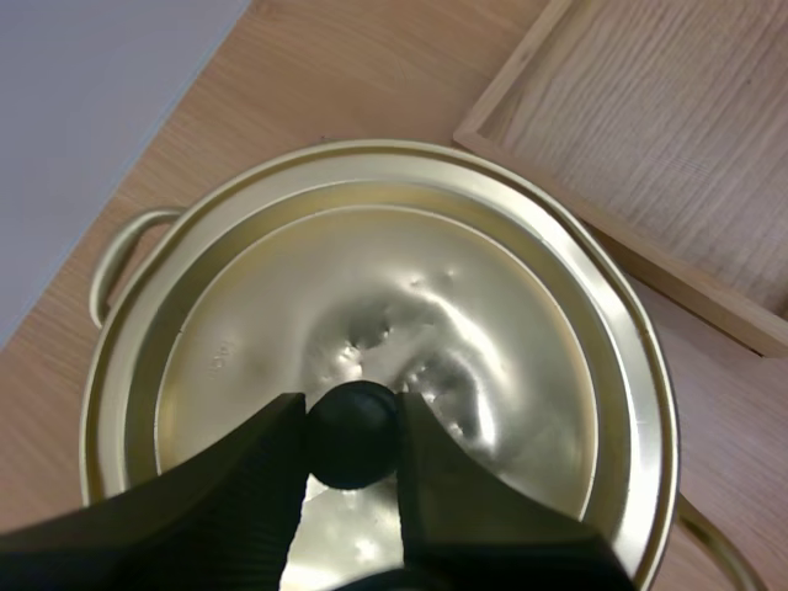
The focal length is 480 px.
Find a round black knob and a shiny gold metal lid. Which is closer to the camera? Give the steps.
Round black knob: at (353, 441), depth ≈ 11.9 cm
Shiny gold metal lid: at (406, 297), depth ≈ 14.5 cm
Compare the depths: 11.9 < 14.5
Closer: round black knob
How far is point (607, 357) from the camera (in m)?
0.140
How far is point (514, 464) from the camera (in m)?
0.136
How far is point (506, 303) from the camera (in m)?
0.143
